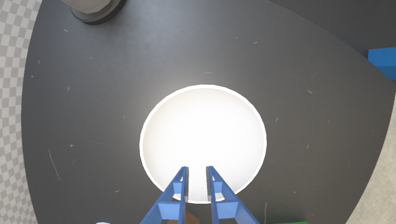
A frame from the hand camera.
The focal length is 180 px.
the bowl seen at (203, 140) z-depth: 243 mm
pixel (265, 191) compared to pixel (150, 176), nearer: pixel (150, 176)
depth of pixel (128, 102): 232 mm
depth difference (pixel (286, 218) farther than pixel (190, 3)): 72 mm
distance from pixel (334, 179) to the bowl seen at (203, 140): 291 mm
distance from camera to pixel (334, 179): 280 mm
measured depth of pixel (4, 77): 264 mm
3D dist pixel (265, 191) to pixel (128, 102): 254 mm
